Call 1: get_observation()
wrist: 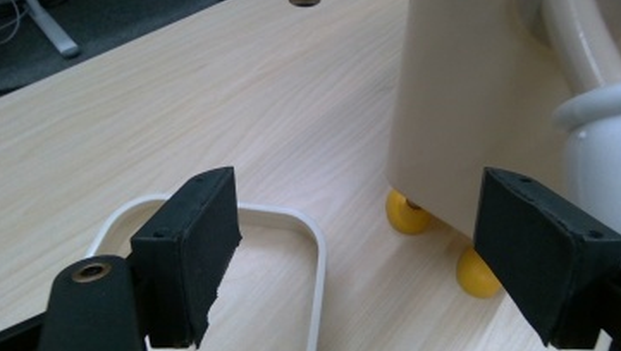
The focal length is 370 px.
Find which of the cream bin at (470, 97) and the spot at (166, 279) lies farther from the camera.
cream bin at (470, 97)
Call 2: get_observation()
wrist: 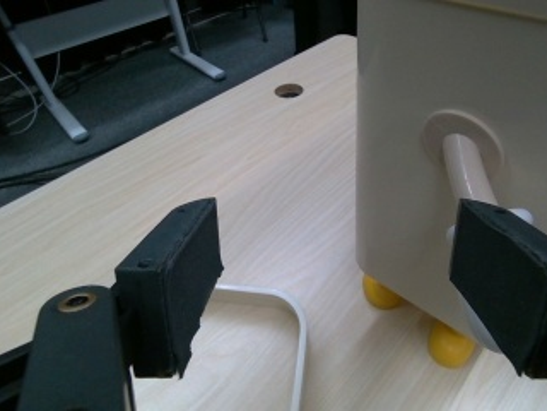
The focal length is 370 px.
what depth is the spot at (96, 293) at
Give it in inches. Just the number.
2.8
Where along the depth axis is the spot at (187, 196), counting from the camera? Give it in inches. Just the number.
18.7
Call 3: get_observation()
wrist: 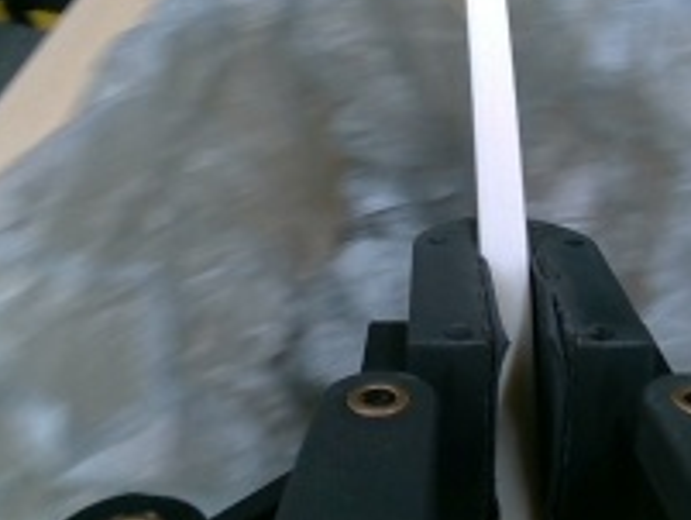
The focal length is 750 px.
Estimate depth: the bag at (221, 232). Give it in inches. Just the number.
9.1
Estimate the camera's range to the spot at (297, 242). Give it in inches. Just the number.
9.8
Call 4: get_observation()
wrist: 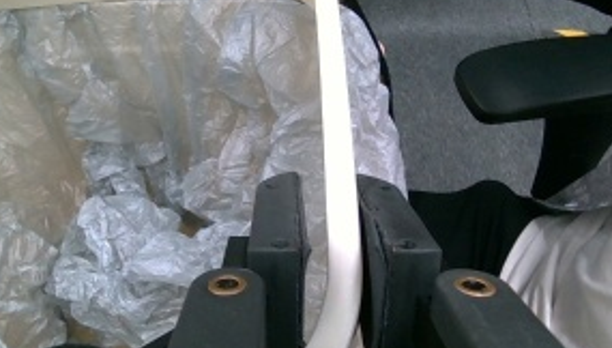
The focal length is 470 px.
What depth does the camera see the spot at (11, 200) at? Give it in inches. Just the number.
7.9
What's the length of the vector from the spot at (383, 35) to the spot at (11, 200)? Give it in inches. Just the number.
52.9
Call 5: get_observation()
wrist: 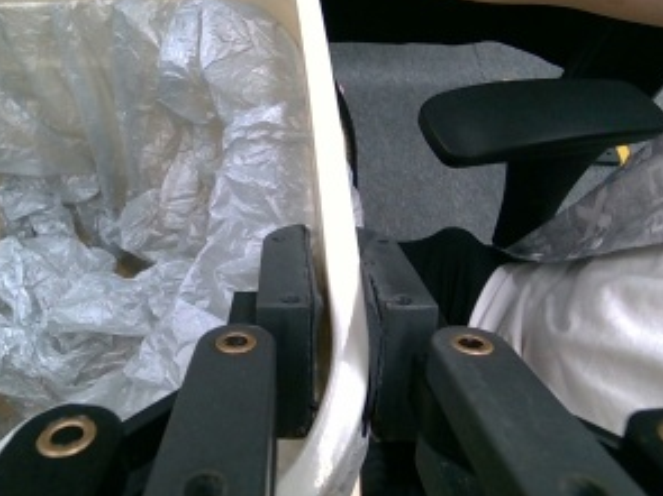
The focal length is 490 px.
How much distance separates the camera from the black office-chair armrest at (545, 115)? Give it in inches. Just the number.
18.4
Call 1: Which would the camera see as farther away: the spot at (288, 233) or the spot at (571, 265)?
spot at (288, 233)
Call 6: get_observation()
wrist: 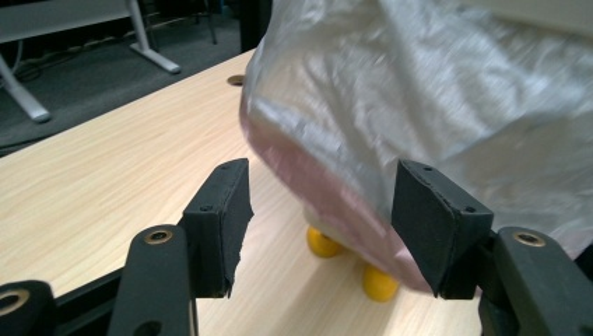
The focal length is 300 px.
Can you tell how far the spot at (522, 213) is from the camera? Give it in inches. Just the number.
6.6
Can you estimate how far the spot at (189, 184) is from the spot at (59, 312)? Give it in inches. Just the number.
14.3
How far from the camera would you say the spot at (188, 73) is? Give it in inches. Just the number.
74.1
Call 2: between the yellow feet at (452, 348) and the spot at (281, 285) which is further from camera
spot at (281, 285)
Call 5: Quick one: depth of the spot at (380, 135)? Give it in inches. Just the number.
52.1
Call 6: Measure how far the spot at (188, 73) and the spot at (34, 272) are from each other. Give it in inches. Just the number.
69.7
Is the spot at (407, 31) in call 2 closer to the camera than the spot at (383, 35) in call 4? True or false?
True
